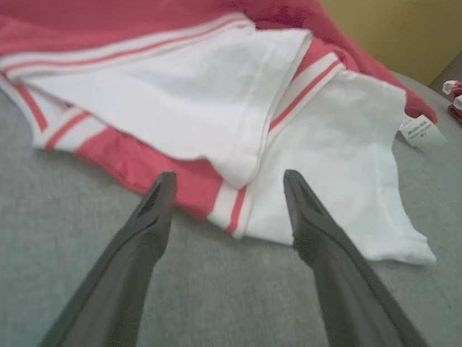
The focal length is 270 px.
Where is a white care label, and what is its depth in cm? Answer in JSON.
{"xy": [423, 135], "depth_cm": 23.8}
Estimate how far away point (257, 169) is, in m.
0.134
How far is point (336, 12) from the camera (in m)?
0.736
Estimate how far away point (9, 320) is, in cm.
7.4
